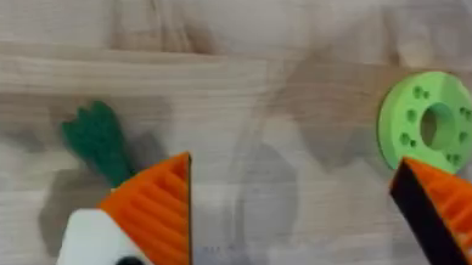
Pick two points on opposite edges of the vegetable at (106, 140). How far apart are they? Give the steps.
Physical size ≈ 3.5 cm
Edge pixels: (83, 161), (122, 127)
Size in the image = √((122 − 83)² + (161 − 127)²) = 52 px
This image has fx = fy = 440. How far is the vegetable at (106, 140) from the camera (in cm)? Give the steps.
Depth = focal length × physical size ÷ size in the image = 440 × 3.5 ÷ 52 = 29.6 cm
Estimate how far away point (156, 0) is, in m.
0.319
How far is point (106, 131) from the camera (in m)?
0.295
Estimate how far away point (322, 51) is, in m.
0.361
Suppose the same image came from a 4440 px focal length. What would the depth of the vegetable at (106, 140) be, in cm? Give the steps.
Depth = focal length × physical size ÷ size in the image = 4440 × 3.5 ÷ 52 = 298.8 cm
